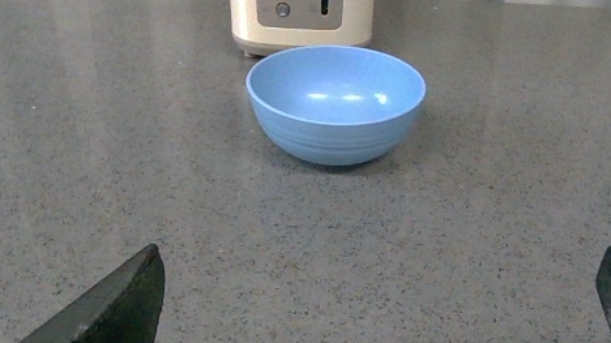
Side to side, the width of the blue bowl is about 11.7 cm.
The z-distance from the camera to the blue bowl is 45.4 cm.
